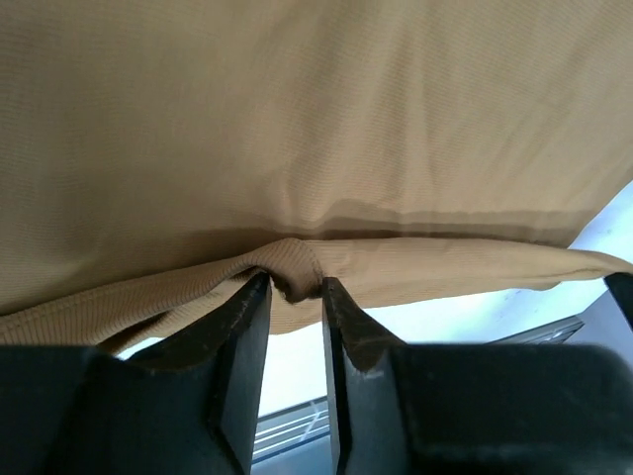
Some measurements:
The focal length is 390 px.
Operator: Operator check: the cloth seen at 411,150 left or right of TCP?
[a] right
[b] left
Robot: [a]
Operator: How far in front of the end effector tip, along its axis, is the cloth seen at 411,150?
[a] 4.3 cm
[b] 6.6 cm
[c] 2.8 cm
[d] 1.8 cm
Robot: [b]
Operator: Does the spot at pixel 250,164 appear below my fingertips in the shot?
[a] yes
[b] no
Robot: [b]
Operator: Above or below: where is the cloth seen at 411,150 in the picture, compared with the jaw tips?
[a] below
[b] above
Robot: [b]
